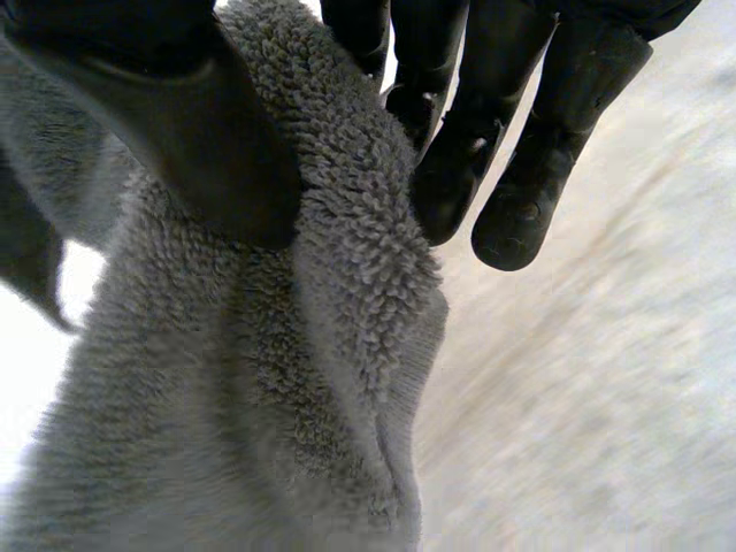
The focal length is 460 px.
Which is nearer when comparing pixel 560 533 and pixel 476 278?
pixel 560 533

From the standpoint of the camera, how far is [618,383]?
0.57 m

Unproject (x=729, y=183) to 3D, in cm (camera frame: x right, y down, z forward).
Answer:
(51.8, -12.6, 63.5)

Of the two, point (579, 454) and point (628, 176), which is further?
point (628, 176)

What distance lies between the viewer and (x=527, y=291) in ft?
2.22

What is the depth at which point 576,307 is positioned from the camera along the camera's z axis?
2.090 ft

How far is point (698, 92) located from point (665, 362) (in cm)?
45.2

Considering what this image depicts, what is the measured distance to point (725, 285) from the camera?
578 mm

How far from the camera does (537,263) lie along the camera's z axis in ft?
2.25

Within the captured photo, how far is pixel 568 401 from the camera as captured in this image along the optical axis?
0.59 metres

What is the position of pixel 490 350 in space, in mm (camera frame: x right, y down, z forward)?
(183, 113, 654)

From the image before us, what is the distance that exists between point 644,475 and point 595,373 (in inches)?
5.01

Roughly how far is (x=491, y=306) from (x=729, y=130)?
0.44 meters

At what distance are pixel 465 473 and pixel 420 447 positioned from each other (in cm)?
6.7

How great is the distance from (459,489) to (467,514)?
3.0cm

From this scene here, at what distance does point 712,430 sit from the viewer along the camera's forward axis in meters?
0.52

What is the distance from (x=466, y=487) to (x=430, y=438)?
0.08 metres

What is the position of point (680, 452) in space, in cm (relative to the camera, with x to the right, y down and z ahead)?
(36.6, 20.9, 51.9)

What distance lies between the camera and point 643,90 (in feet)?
2.46

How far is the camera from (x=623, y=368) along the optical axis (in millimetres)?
581

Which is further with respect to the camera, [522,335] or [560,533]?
[522,335]
